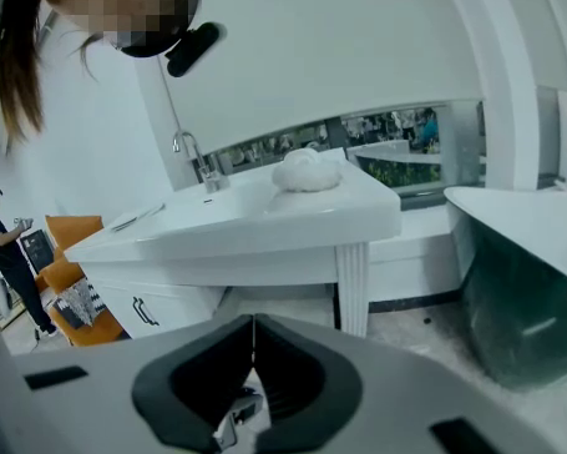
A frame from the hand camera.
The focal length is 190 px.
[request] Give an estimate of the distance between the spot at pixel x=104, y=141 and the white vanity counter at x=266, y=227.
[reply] 122.4 centimetres
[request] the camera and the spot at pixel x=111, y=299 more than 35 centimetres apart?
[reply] yes
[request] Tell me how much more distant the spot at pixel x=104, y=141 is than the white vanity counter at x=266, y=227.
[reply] 49.1 centimetres
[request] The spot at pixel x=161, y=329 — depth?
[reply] 52.1 centimetres
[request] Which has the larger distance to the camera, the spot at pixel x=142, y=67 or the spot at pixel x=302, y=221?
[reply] the spot at pixel x=142, y=67
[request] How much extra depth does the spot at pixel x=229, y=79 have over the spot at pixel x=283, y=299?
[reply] 26.8 centimetres
